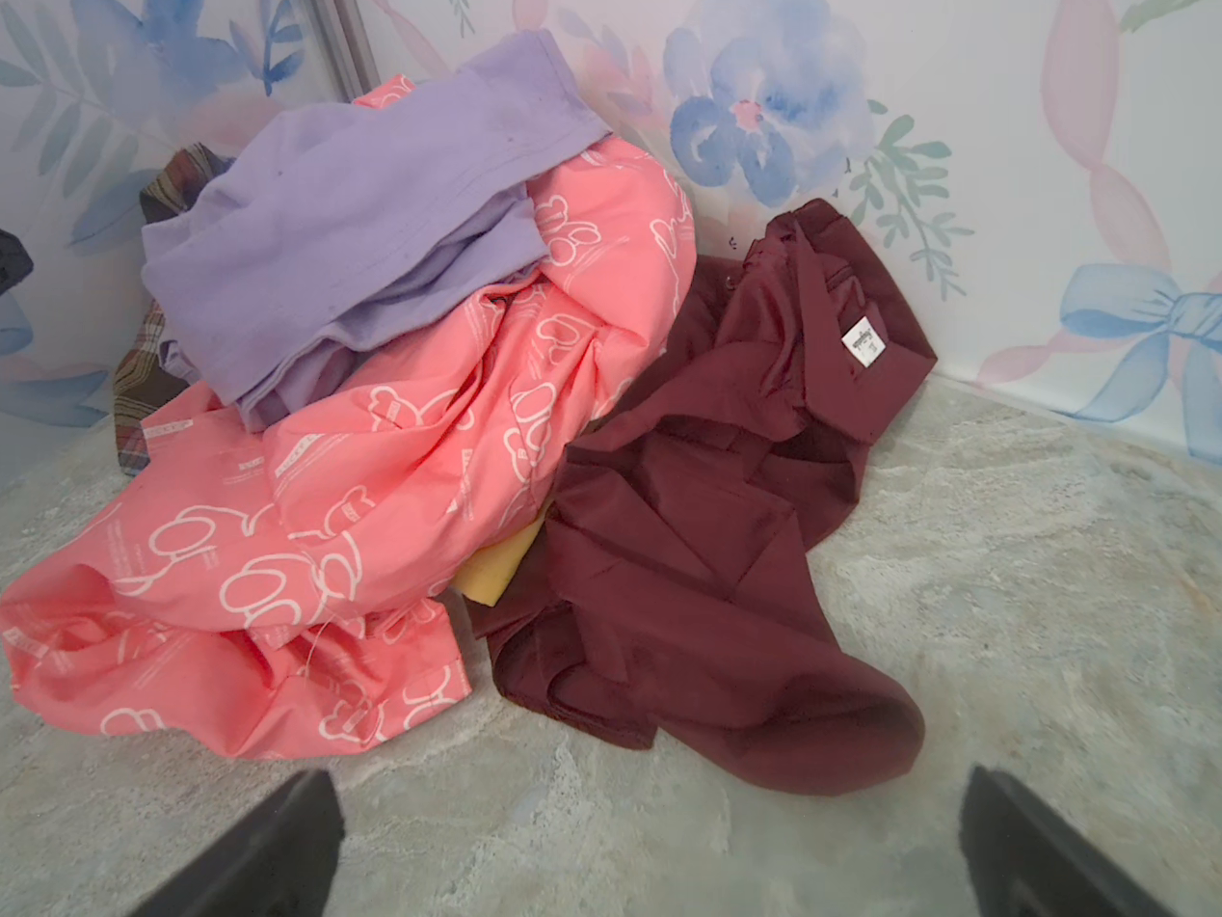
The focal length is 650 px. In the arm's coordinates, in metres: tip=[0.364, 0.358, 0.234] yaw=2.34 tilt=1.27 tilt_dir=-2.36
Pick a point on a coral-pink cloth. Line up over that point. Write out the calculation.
Coral-pink cloth: pixel (336, 558)
Where the gripper would land: below the image
Offset right in the image: about -0.145 m
Offset up in the image: about 0.143 m
Image right, in the arm's axes = (cos(yaw), sin(yaw)) = (cos(2.34), sin(2.34)) = (-0.696, 0.718)
Image up, in the arm's axes = (-sin(yaw), cos(yaw)) = (-0.718, -0.696)
Move = offset right * image right + offset up * image up = -0.145 * (-0.696, 0.718) + 0.143 * (-0.718, -0.696) = (-0.002, -0.204) m
New position = tip + move = (0.364, 0.358) + (-0.002, -0.204) = (0.362, 0.154) m
Length of the move = sqrt((-0.002)^2 + (-0.204)^2) = 0.204 m
Already lined up (within 0.02 m)? 0.204 >= 0.02, so no
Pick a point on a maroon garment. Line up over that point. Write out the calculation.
Maroon garment: pixel (706, 558)
Where the gripper would land: below the image
Offset right in the image: about 0.024 m
Offset up in the image: about 0.173 m
Image right, in the arm's axes = (cos(yaw), sin(yaw)) = (cos(2.34), sin(2.34)) = (-0.696, 0.718)
Image up, in the arm's axes = (-sin(yaw), cos(yaw)) = (-0.718, -0.696)
Move = offset right * image right + offset up * image up = 0.024 * (-0.696, 0.718) + 0.173 * (-0.718, -0.696) = (-0.141, -0.103) m
New position = tip + move = (0.364, 0.358) + (-0.141, -0.103) = (0.223, 0.255) m
Length of the move = sqrt((-0.141)^2 + (-0.103)^2) = 0.175 m
Already lined up (within 0.02 m)? 0.175 >= 0.02, so no
